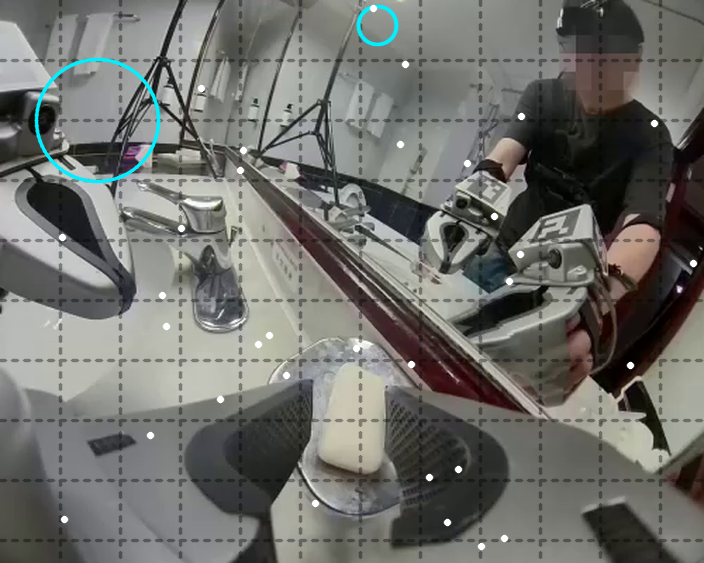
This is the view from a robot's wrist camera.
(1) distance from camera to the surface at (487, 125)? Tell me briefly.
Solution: About 150.8 cm.
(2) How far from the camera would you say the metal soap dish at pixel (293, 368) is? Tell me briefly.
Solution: The depth is 12.5 cm.
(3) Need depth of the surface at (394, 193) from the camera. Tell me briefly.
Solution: It's about 182.9 cm away.
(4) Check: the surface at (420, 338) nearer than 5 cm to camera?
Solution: nope
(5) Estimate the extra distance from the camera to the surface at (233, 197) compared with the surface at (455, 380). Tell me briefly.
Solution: Depth difference is 49.6 cm.
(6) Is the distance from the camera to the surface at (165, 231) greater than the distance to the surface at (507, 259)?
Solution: nope
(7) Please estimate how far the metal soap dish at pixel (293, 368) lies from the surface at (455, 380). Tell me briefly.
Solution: Around 9.7 cm.
